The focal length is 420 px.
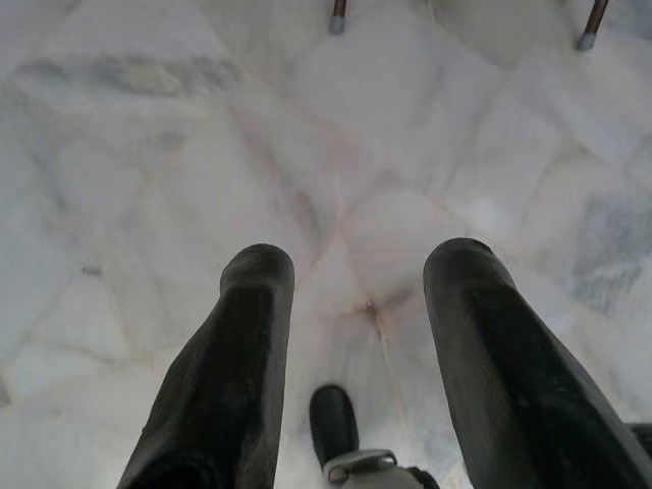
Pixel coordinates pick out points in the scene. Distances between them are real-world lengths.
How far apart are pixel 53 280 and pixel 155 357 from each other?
0.668 feet

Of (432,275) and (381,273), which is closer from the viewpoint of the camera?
(432,275)

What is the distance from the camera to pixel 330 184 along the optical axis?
0.692m

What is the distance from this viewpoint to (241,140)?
697mm

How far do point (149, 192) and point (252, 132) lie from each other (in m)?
0.194

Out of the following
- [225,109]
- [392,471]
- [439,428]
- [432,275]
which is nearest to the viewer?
[432,275]

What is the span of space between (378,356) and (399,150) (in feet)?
1.123

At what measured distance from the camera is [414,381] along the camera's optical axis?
64.6 centimetres

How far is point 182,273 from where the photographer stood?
0.660m

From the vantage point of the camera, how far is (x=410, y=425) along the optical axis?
0.635 m

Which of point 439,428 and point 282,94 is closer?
point 439,428

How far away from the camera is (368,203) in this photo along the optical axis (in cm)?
69.0

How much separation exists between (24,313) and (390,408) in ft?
1.921

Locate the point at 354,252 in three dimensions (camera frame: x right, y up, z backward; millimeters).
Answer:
(42, -11, -676)

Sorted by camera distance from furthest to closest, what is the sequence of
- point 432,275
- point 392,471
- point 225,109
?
1. point 225,109
2. point 392,471
3. point 432,275

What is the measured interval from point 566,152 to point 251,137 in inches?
21.67

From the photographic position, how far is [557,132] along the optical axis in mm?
731

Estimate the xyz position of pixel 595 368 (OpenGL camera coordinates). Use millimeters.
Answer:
(434, -199, -671)

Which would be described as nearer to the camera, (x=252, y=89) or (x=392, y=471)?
(x=392, y=471)

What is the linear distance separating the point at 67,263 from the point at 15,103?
0.302m

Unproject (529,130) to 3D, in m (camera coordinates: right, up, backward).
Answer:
(0.354, 0.202, -0.728)

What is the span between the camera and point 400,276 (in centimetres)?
67.3

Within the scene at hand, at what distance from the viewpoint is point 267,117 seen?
70.5 centimetres
